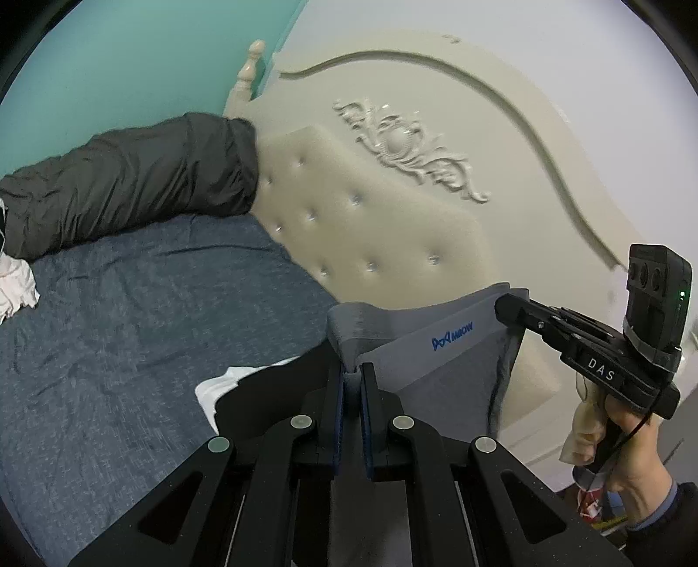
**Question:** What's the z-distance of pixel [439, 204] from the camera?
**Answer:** The camera is 42.1 centimetres from pixel [439, 204].

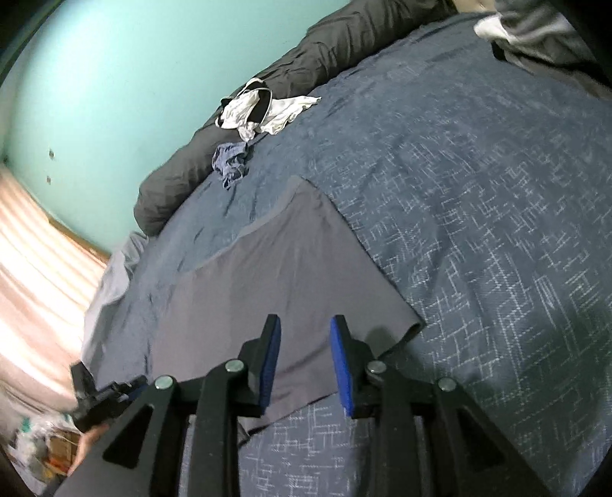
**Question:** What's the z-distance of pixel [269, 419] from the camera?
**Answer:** The camera is 15.2 centimetres from pixel [269, 419].

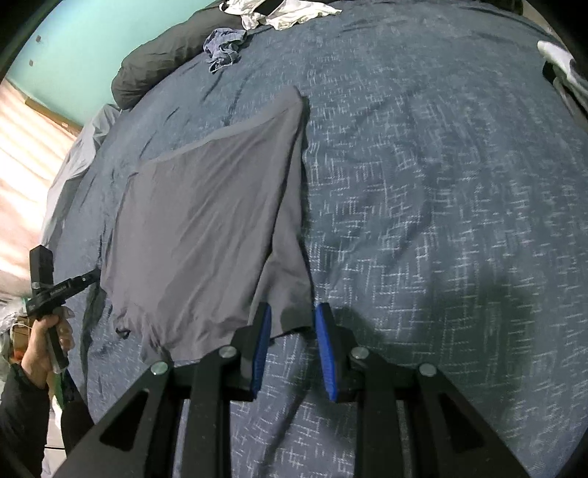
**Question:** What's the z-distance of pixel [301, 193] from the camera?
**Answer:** The camera is 17.2 centimetres from pixel [301, 193].

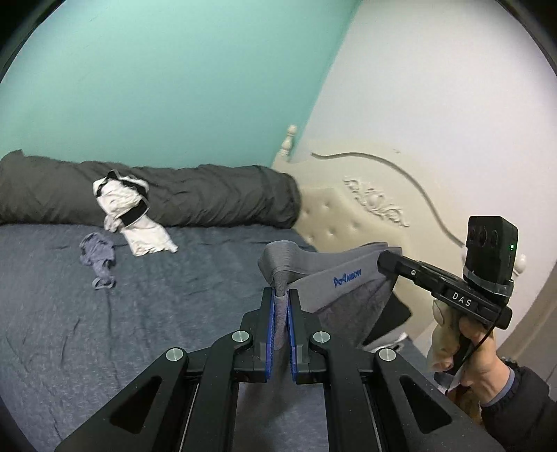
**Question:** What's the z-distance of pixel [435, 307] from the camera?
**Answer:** The camera is 20.0 centimetres from pixel [435, 307].

